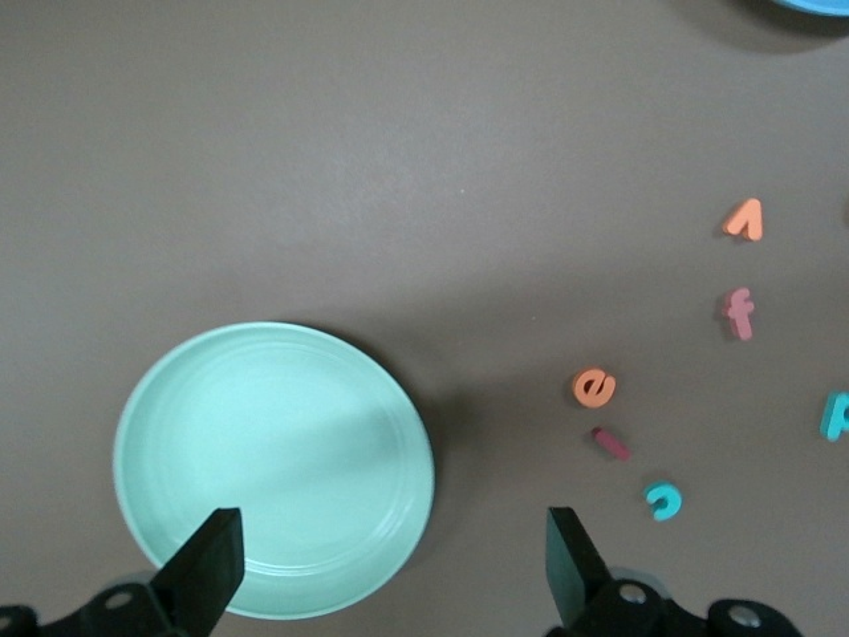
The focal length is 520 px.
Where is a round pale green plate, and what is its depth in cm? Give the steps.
Location: (272, 421)
Opposite edges: (138, 384), (411, 551)
Size in pixels = √((411 - 138)² + (551 - 384)²) = 320 px
Real size ≈ 19.8 cm
Depth = focal length × real size / size in pixels = 520 × 19.8 / 320 = 32.2 cm
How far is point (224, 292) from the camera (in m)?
0.33
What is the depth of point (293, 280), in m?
0.33
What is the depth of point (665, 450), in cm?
34.8
